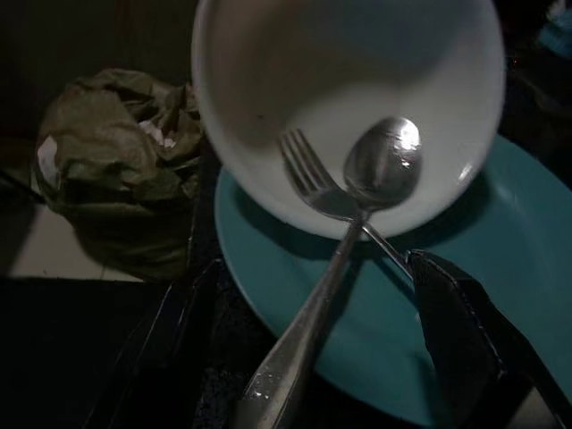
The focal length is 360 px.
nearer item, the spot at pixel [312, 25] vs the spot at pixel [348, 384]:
the spot at pixel [348, 384]
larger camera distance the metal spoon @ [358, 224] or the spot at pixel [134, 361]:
the metal spoon @ [358, 224]
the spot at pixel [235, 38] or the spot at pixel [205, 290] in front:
the spot at pixel [205, 290]
